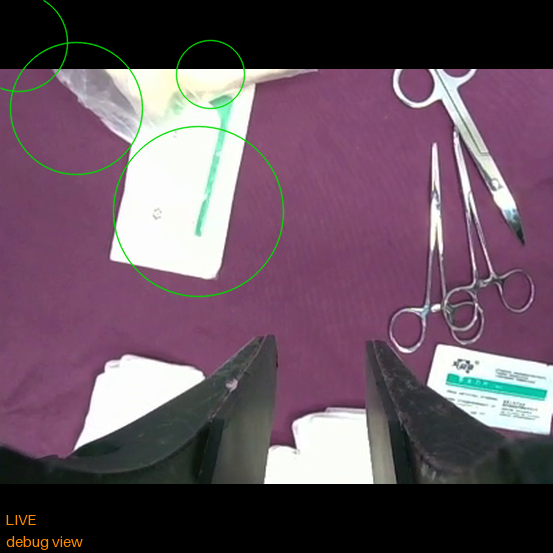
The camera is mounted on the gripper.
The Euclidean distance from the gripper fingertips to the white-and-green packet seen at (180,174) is 18 centimeters.
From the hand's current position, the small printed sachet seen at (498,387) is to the right.
